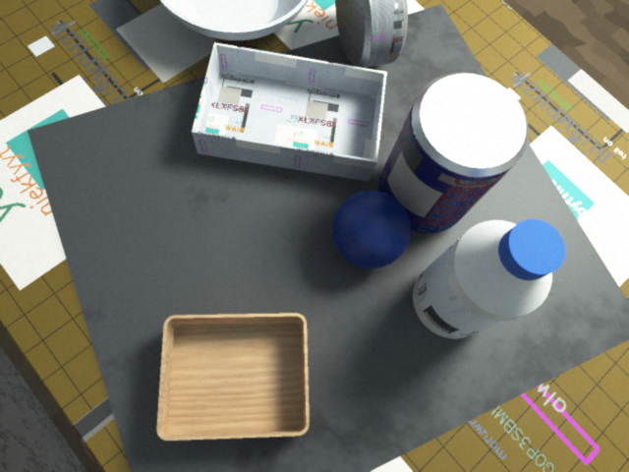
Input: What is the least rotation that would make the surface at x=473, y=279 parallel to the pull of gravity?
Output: 32 deg
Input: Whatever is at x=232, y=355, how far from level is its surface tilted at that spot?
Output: 0 deg
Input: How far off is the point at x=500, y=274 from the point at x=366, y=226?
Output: 0.10 m
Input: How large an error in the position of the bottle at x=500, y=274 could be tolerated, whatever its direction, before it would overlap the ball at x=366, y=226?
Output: 0.02 m
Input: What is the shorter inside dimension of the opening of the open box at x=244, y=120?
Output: 0.08 m
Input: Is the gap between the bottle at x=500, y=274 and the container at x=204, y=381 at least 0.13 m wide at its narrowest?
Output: no
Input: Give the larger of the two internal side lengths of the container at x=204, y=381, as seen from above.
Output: 0.09 m
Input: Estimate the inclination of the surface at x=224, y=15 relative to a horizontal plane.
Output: 0 deg
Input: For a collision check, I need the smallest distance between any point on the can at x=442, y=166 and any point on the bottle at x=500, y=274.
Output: 0.02 m
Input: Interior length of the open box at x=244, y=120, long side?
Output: 0.14 m
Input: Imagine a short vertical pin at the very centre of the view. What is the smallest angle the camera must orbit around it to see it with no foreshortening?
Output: 70 deg
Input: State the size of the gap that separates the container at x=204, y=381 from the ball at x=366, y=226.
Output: 0.05 m
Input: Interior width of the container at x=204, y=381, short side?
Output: 0.07 m
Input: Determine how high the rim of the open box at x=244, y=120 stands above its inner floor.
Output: 0.03 m
